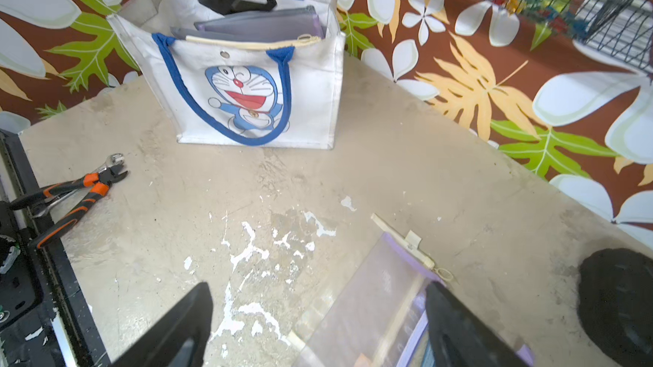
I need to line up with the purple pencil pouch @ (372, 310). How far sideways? Right: 0.08 meters
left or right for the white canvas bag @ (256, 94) Left
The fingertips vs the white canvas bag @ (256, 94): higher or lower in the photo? Lower
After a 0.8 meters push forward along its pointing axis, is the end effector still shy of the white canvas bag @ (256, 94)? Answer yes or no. No
